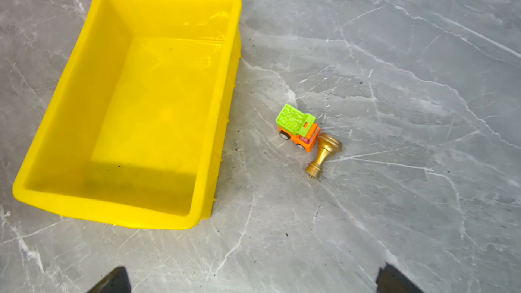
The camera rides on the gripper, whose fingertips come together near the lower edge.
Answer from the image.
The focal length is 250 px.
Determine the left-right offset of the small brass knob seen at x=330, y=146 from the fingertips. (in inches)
3.1 inches right
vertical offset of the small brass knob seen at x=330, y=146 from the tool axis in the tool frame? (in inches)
1.6 inches down
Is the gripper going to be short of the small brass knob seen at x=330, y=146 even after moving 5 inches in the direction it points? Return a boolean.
True
